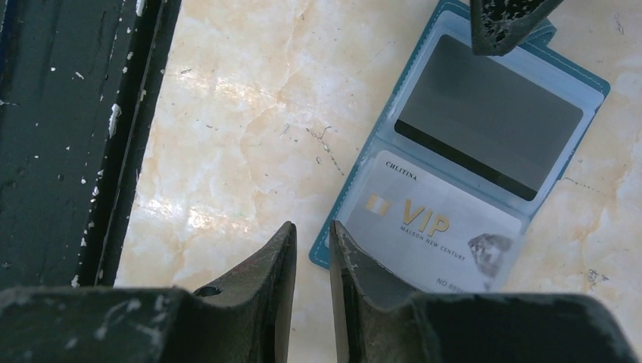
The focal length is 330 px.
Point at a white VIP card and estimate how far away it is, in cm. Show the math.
Pixel: (442, 238)
Edge pixels: (358, 196), (507, 274)
Apparent size = sqrt((507 - 358)^2 + (274 - 196)^2) = 168 px
Actual size ≈ 9.1 cm
Distance = focal length * actual size / apparent size = 330 * 9.1 / 168 = 17.9 cm
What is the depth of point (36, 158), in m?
0.176
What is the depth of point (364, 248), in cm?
16.7
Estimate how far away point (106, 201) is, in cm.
18.1
